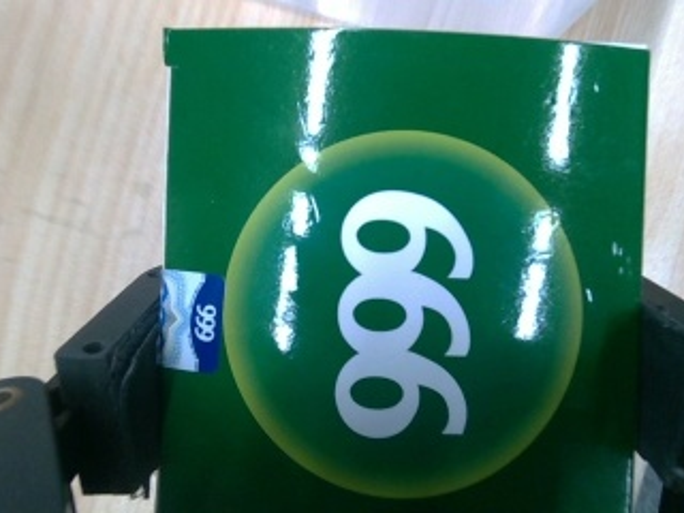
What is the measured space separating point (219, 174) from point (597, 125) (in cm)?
5.9

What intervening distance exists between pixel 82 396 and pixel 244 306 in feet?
0.09

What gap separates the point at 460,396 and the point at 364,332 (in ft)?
0.06

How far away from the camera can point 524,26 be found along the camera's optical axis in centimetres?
16.8

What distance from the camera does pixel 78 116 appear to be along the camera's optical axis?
16.4cm

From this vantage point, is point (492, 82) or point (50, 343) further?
point (50, 343)

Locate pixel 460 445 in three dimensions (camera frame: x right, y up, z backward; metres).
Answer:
(0.018, -0.029, -0.072)

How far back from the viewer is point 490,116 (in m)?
0.07

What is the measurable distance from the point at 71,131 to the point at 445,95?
0.15m

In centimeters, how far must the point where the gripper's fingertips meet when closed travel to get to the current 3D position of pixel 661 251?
11.9

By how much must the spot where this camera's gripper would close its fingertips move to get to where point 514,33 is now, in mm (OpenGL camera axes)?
(55, 88, -55)

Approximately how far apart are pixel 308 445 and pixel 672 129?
17.3cm

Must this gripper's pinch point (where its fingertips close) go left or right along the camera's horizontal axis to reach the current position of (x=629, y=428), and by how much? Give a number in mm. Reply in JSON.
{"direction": "right", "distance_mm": 38}

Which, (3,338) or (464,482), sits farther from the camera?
(3,338)

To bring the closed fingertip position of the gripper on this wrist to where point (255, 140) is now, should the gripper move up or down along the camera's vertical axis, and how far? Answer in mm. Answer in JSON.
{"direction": "up", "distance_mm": 26}

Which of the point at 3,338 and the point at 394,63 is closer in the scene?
the point at 394,63

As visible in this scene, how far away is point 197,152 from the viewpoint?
0.07 metres

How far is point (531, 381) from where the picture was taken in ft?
0.24

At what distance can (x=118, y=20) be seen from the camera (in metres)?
0.17

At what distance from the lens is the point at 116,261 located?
163mm

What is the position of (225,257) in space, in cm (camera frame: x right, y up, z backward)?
(-1.8, 0.0, -7.3)

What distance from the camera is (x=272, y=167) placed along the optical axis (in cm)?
7.2

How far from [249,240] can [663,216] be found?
16.0 centimetres

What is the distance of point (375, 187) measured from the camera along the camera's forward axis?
0.07 meters

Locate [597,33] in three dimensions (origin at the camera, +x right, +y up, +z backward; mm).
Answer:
(92, 81, -169)
